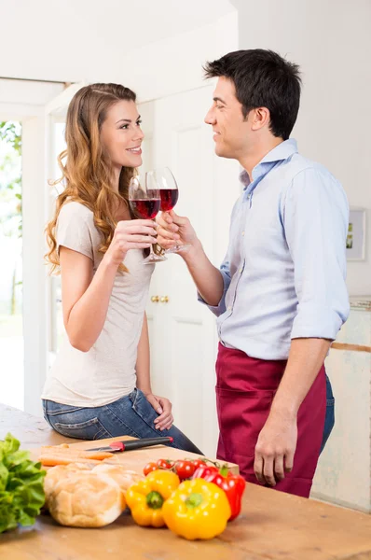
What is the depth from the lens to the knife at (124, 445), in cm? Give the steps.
Edges: (88, 451), (172, 438)
True span across the view ≈ 15.8 cm
Span in pixels = √((172 - 88)² + (451 - 438)²) = 85 px
Focal length ≈ 1370 px
Depth = focal length · true span / span in pixels = 1370 · 15.8 / 85 = 254.7 cm
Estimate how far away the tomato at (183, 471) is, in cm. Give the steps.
Edges: (174, 468), (195, 468)
True span across the view ≈ 3.4 cm
Span in pixels = 195 - 174 = 21 px
Depth = focal length · true span / span in pixels = 1370 · 3.4 / 21 = 221.8 cm
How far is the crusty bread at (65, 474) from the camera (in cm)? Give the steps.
Edges: (44, 506), (91, 466)
True span across the view ≈ 10.0 cm
Span in pixels = √((91 - 44)² + (506 - 466)²) = 62 px
Depth = focal length · true span / span in pixels = 1370 · 10.0 / 62 = 221.0 cm
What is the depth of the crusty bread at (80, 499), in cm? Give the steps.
Edges: (45, 501), (124, 501)
True span across the view ≈ 12.5 cm
Span in pixels = 124 - 45 = 79 px
Depth = focal length · true span / span in pixels = 1370 · 12.5 / 79 = 216.8 cm
